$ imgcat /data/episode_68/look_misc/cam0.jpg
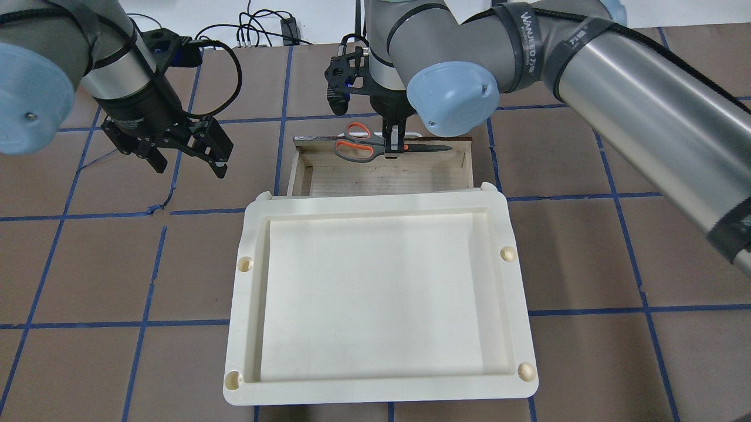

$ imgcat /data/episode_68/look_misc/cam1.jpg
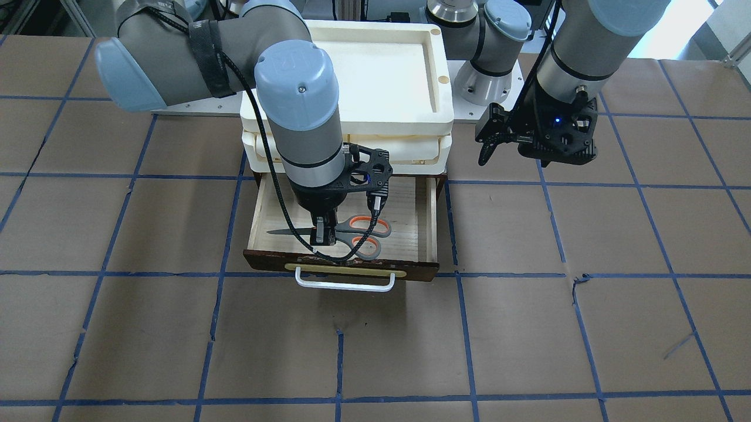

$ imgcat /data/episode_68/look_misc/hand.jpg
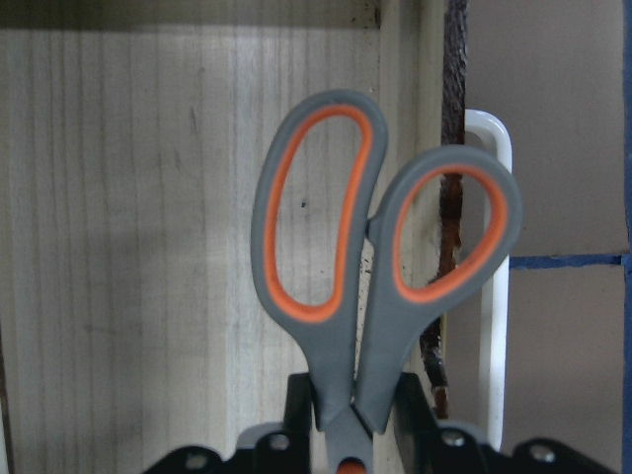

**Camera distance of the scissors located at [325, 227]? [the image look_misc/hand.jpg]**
23.5 cm.

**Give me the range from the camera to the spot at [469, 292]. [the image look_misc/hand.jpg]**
14.0 cm.

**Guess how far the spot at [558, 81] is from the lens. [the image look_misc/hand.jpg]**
34.5 cm.

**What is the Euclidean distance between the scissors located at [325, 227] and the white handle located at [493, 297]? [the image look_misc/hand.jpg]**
8.6 cm.

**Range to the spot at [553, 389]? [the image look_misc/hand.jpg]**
36.4 cm.

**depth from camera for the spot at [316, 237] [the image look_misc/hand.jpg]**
23.5 cm.

